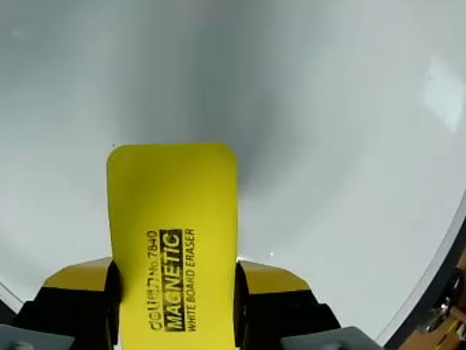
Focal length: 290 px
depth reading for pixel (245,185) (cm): 18.0
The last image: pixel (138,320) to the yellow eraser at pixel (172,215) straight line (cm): 4.2
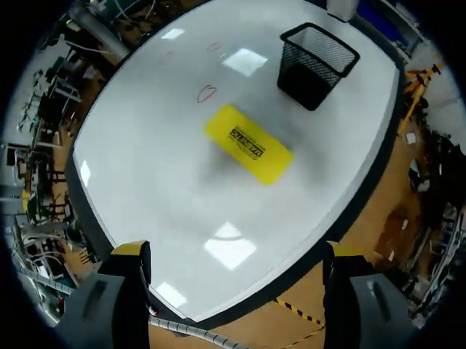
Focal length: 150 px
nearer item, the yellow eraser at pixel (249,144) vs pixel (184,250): yellow eraser at pixel (249,144)
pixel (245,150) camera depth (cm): 17.7
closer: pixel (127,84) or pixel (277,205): pixel (277,205)
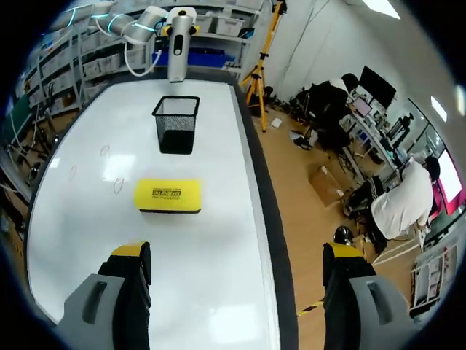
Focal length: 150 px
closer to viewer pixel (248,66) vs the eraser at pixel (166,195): eraser at pixel (166,195)
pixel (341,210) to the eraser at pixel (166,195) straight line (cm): 173.8
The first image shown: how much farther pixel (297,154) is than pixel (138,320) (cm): 8.9
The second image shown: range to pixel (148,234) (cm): 21.9
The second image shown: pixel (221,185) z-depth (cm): 20.5
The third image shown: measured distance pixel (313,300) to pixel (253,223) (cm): 117.0
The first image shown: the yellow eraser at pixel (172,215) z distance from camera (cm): 9.6
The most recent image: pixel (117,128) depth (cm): 30.0
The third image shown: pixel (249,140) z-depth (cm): 37.6
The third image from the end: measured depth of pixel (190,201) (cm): 9.8
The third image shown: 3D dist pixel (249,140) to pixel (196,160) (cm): 14.6
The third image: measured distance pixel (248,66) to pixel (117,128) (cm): 226.8
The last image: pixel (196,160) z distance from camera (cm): 30.0
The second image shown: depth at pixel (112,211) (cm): 23.1
